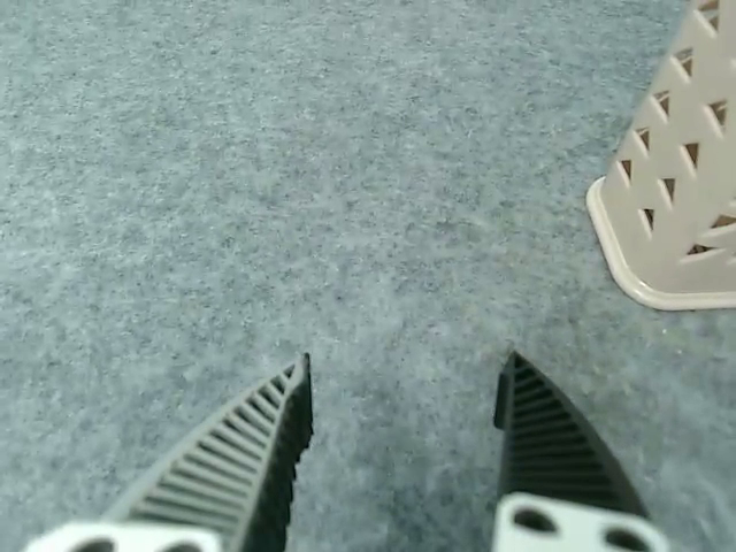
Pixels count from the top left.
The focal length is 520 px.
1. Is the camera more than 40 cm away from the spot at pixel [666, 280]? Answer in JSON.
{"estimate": false}
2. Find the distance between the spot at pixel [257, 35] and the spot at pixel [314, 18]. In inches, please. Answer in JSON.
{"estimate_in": 1.3}
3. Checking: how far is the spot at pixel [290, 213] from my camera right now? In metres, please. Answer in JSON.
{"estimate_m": 0.213}
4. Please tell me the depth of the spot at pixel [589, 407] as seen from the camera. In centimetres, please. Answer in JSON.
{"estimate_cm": 16.7}
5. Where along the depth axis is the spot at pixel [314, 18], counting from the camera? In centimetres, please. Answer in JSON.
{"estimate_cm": 29.1}
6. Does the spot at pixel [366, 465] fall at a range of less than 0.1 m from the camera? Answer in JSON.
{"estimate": false}
